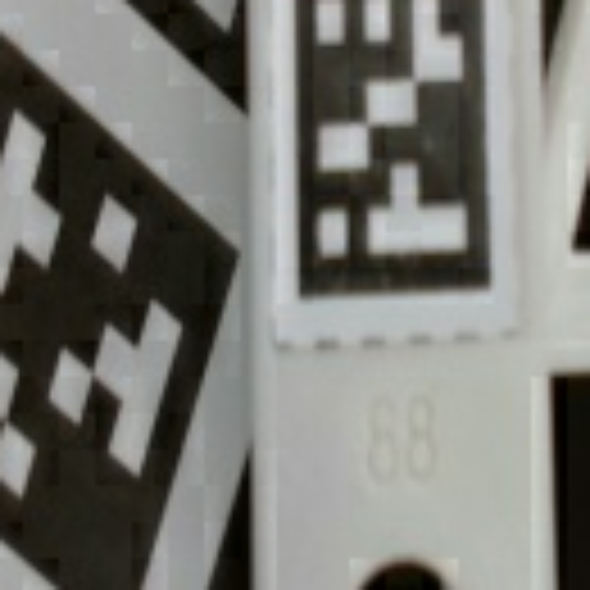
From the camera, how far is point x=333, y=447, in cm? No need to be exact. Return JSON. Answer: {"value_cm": 10}
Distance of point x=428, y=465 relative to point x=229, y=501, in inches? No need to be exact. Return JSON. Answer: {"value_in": 2}
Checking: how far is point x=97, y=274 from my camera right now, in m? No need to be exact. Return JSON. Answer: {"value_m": 0.14}
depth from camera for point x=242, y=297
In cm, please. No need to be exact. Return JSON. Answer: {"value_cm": 13}
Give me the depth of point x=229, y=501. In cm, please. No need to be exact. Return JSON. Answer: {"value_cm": 14}
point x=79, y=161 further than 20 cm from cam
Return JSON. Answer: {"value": false}
